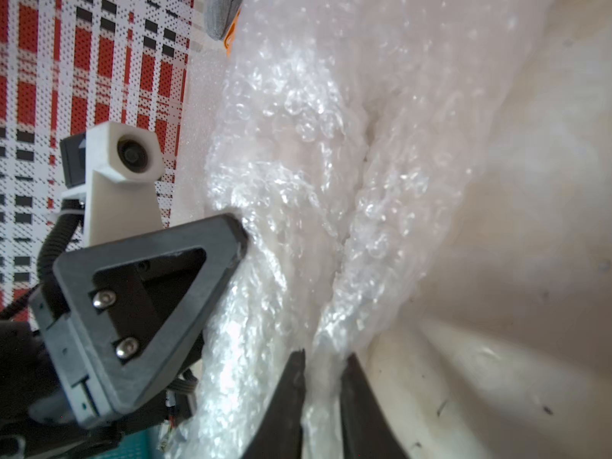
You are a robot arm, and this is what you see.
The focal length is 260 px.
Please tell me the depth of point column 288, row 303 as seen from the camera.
9.7 cm
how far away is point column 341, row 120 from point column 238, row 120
4.3 cm
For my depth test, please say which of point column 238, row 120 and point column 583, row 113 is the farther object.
point column 238, row 120
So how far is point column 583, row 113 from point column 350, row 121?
6.4 cm
